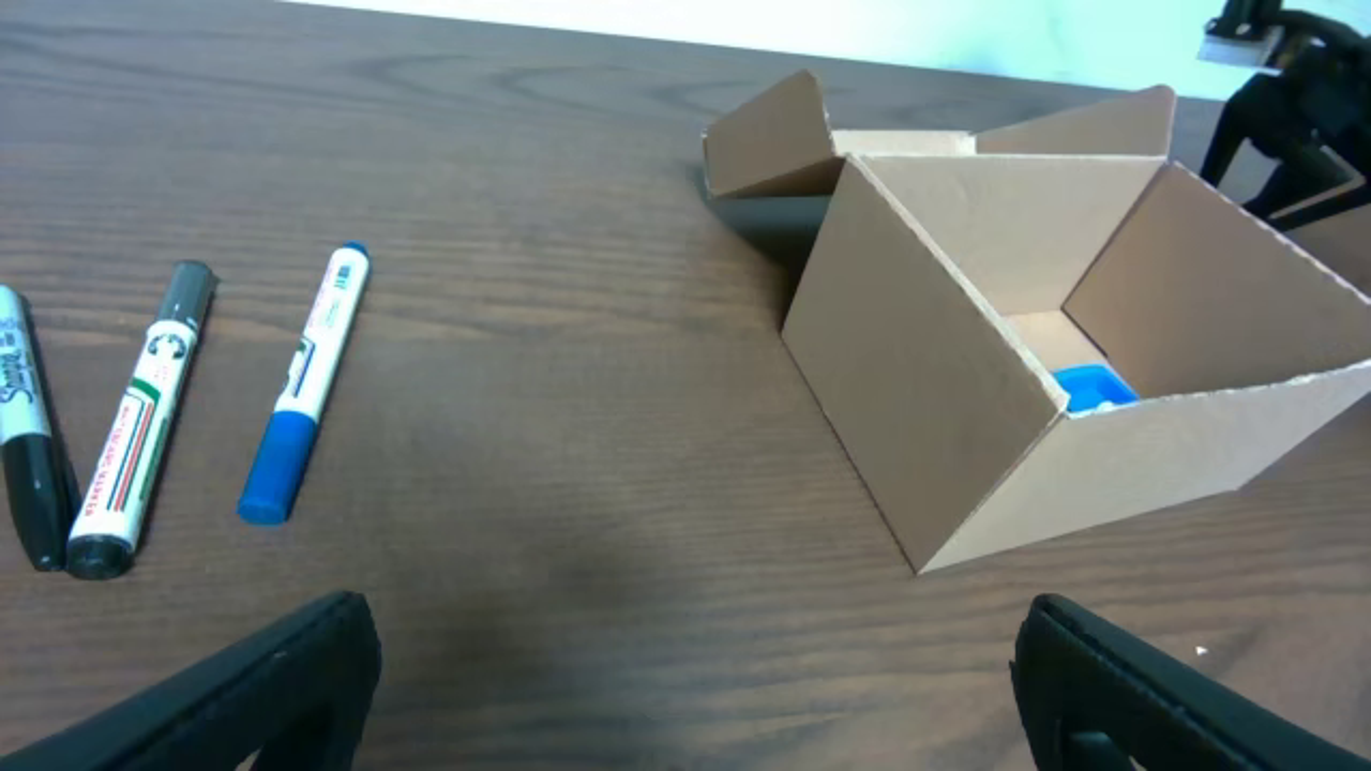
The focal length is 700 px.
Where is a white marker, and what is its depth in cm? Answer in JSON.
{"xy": [292, 427], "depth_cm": 24.2}
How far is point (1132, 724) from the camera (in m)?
0.07
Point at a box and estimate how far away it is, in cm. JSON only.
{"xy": [1016, 266], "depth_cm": 37.2}
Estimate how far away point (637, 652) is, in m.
0.23
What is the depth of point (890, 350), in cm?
26.0
